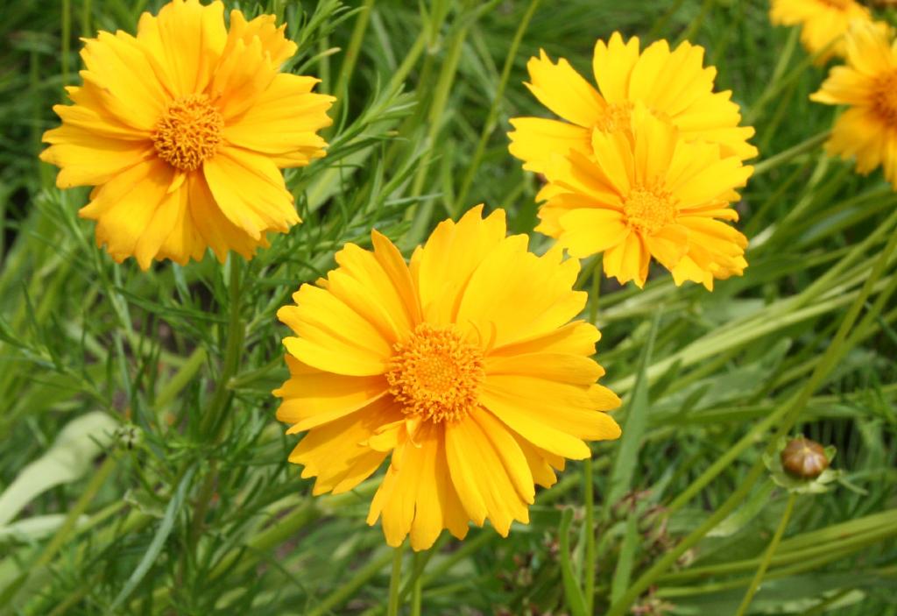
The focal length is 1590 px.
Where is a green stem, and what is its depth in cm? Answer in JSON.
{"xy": [229, 360], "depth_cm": 26.2}
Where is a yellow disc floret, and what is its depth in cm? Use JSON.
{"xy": [435, 374], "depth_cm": 23.1}
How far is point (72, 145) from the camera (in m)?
0.23
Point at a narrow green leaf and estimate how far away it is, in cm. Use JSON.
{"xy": [632, 427], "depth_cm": 30.8}
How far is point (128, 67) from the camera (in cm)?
23.3
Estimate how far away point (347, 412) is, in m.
0.23
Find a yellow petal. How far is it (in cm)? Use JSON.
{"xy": [515, 296], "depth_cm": 23.4}
